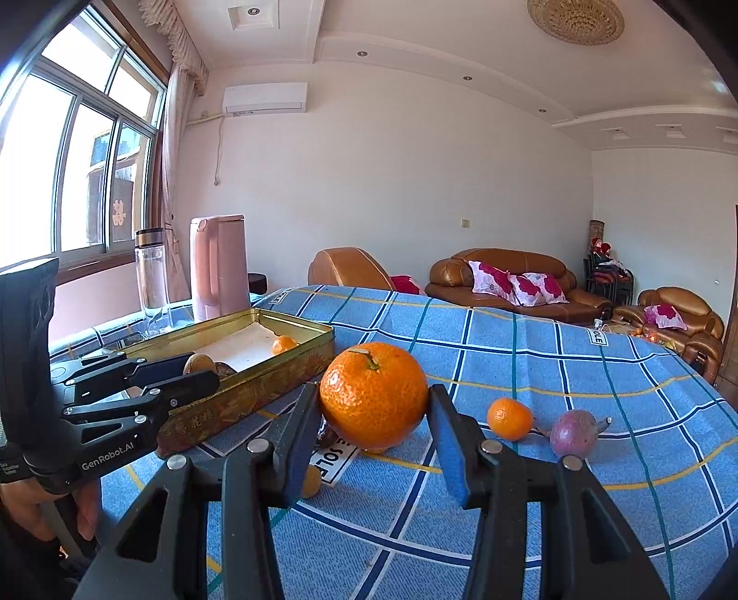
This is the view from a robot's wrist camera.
If someone pokes the right side of the purple fruit at (574,434) from the camera's perspective, does it slide farther or closer with respect to the large orange at (373,399)? Closer
After a quarter turn counterclockwise, is the purple fruit at (574,434) below or above the large orange at (373,399)? Above
